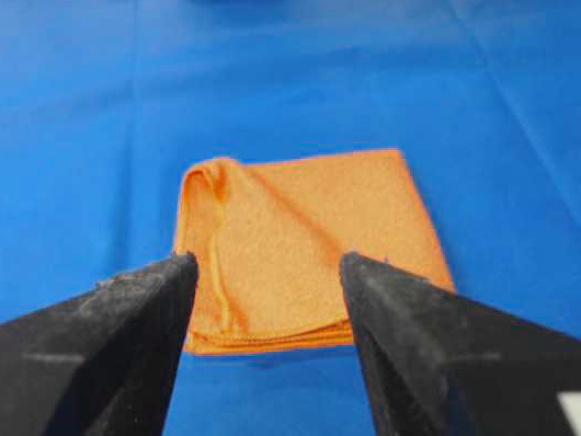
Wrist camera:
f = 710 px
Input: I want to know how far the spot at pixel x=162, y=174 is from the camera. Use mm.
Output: 515
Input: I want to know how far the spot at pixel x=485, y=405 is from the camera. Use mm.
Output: 79
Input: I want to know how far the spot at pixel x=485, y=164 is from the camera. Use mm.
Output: 492
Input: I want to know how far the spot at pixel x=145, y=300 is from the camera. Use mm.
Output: 112
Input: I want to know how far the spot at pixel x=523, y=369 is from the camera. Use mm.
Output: 85
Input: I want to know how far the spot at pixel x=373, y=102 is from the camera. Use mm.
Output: 563
